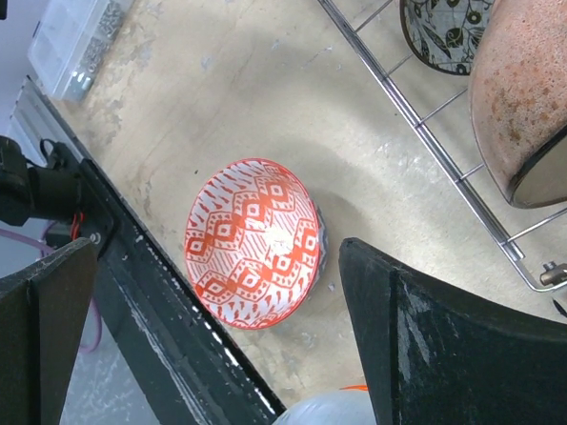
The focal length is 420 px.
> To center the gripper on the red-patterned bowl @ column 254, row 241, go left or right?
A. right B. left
A
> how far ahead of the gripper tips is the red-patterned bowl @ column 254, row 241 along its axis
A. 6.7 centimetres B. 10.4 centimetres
B
